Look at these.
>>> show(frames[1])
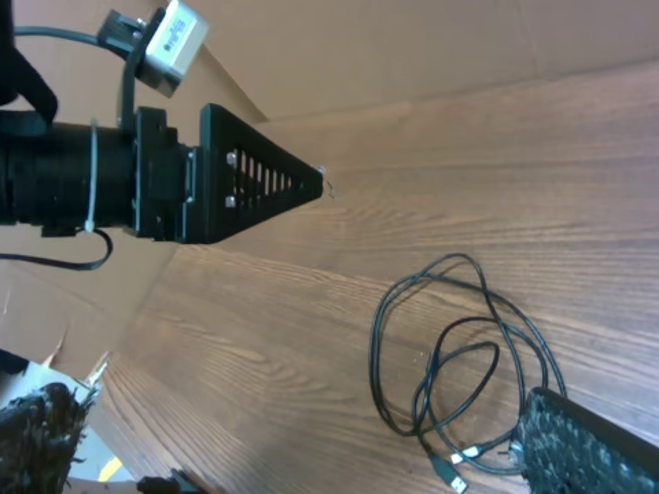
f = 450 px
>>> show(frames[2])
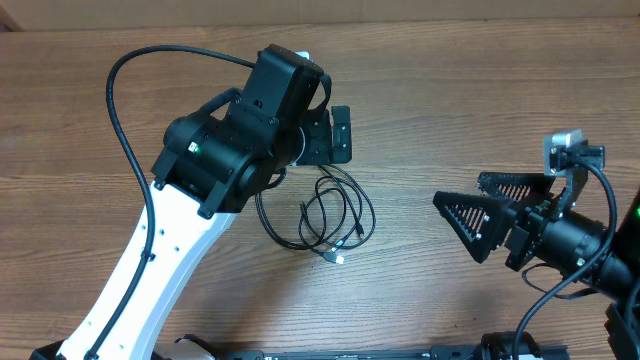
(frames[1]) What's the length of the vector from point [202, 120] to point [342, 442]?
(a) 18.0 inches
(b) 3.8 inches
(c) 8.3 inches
a
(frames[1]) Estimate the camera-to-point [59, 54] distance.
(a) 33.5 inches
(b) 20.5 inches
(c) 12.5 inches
a
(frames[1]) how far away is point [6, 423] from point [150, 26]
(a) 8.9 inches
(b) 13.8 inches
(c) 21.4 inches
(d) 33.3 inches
a
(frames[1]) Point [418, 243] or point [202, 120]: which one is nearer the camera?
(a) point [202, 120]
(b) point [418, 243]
a
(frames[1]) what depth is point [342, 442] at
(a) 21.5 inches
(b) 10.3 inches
a
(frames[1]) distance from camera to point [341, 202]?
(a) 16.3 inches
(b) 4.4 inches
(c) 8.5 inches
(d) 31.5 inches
d
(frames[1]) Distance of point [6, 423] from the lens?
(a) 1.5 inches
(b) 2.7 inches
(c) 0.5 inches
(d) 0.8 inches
b
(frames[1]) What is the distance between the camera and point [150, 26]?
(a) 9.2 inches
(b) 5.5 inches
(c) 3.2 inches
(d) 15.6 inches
a
